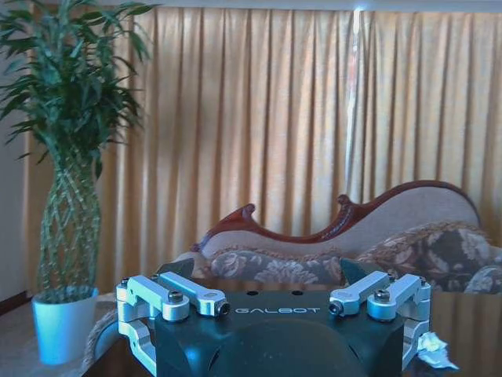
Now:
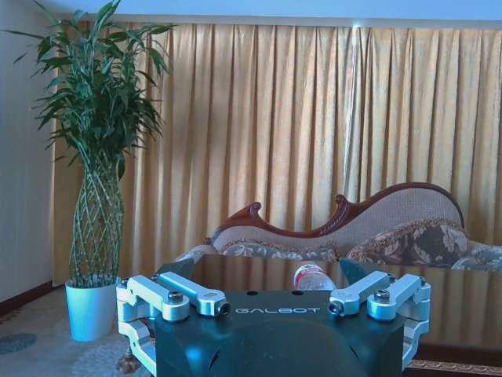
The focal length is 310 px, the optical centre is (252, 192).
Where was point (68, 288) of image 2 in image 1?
[35, 304]
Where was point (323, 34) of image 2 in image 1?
[322, 18]
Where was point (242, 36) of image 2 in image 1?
[234, 21]
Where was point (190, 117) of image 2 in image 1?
[177, 110]
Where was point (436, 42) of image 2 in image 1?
[445, 28]
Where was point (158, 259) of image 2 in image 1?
[143, 267]
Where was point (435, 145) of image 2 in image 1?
[444, 140]
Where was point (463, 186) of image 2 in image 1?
[474, 185]
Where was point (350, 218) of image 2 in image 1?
[354, 221]
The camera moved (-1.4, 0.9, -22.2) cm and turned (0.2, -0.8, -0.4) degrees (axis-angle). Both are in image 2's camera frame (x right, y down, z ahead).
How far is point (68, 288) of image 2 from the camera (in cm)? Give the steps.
Match in image 1: (35, 304)
Lens distortion: small
Corrected for the turn = (35, 304) rotated by (-0.2, 0.8, 0.4) degrees = (40, 303)
Parallax in x = 40 - 68 = -28 px
Pixels from centre = 40 - 252 = -212 px
Depth = (focal length × move right - pixels from centre × move ahead) / parallax = (310 × (-1.4) - (-212) × (-22.2)) / (-28) = (-434 - 4706.4) / (-28) = -5140.4 / (-28) = 183.6 cm
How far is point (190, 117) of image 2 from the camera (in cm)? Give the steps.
Match in image 1: (177, 110)
Lens distortion: small
Corrected for the turn = (177, 110) rotated by (-0.2, 0.8, 0.4) degrees = (182, 111)
Parallax in x = 182 - 190 = -8 px, too small to triangulate
Depth ≈ 259.2 cm
